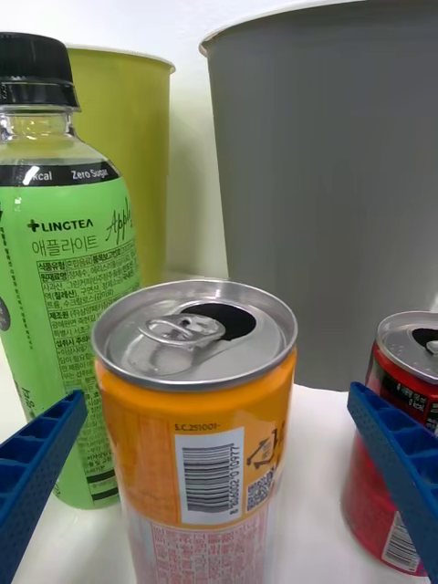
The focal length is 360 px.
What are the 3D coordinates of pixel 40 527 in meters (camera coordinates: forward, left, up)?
(0.174, 0.087, -0.116)

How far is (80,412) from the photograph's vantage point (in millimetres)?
135

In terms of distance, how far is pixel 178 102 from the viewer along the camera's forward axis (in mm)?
384

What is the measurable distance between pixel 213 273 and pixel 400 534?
0.350m

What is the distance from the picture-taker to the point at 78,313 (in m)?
0.135

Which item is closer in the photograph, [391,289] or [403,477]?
[403,477]

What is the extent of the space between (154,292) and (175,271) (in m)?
0.375

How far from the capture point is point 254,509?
92mm

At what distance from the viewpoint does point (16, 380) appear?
0.502 feet

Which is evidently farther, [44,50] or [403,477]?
[44,50]

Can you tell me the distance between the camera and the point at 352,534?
0.170m

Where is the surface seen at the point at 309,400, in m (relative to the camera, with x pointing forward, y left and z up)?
(0.256, -0.066, -0.077)

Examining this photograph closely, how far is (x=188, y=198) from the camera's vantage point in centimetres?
42.8

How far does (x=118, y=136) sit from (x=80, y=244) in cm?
18.1

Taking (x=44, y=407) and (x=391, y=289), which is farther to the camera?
(x=391, y=289)

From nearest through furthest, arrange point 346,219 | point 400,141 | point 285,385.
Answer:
point 285,385 → point 400,141 → point 346,219

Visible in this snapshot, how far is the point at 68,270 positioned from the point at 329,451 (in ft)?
0.595

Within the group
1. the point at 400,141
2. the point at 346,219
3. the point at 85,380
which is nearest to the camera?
the point at 85,380

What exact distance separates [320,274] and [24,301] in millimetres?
165

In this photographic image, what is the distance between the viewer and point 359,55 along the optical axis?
0.161 m

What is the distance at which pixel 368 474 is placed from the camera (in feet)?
0.489

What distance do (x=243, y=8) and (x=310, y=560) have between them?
41.8cm

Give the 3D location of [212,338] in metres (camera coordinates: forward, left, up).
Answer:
(0.088, 0.001, -0.011)
